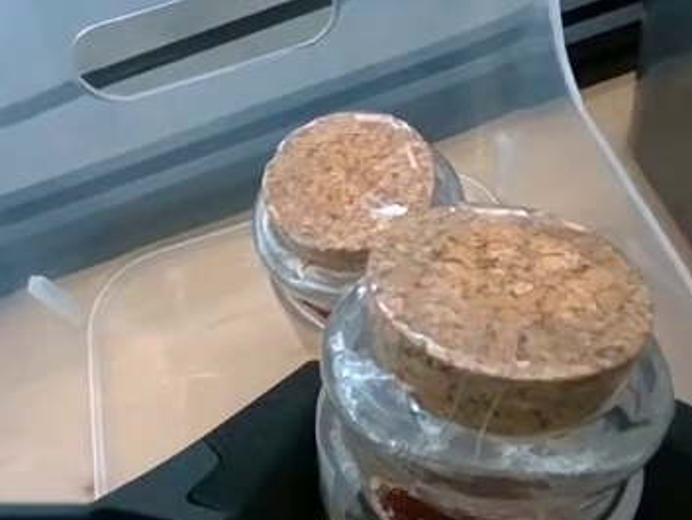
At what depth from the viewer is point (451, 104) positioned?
19.5cm

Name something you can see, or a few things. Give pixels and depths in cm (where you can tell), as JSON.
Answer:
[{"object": "clear plastic bin", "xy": [200, 40]}, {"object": "cork lid", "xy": [504, 314], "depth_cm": 6.5}]

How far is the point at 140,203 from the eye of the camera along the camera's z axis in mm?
190

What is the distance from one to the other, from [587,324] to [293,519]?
0.136 ft

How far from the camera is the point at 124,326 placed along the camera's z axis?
0.600 feet

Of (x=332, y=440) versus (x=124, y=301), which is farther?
(x=124, y=301)

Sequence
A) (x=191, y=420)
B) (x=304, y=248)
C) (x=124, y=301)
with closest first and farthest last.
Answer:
(x=304, y=248), (x=191, y=420), (x=124, y=301)

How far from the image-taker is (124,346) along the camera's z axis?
0.589 feet

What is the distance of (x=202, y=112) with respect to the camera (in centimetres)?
17.4

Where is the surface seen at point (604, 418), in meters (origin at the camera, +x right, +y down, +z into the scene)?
(0.027, 0.016, 0.063)

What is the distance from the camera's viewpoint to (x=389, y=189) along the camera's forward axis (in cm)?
10.4

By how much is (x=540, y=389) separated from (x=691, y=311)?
119 mm

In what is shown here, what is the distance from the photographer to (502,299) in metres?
0.067

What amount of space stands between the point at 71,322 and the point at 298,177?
0.361 ft

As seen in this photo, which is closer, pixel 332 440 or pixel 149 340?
pixel 332 440

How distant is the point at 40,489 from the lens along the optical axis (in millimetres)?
162

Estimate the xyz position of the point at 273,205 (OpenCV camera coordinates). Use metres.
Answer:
(-0.012, -0.009, 0.107)

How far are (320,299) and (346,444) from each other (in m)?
0.035
